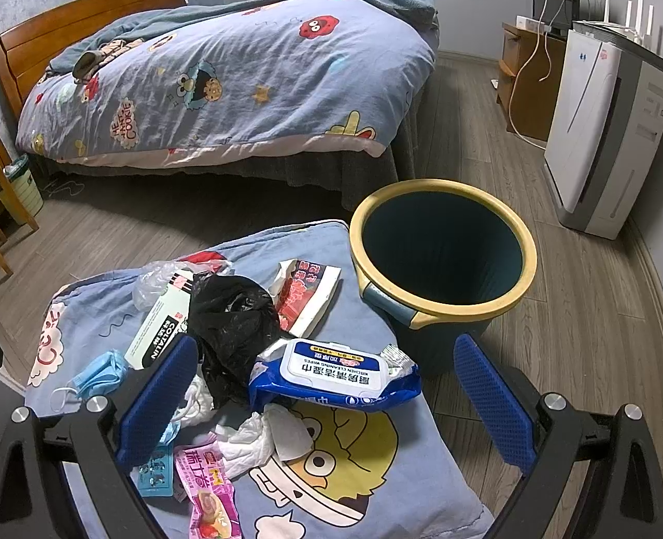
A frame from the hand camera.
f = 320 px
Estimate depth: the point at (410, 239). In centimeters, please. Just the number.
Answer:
54.4
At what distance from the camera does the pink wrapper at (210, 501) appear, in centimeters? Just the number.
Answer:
21.9
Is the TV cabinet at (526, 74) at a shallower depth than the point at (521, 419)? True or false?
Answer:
False.
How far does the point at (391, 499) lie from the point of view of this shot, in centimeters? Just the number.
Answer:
22.6
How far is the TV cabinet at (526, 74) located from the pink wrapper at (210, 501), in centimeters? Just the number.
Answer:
155.8
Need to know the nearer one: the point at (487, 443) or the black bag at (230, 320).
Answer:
black bag at (230, 320)
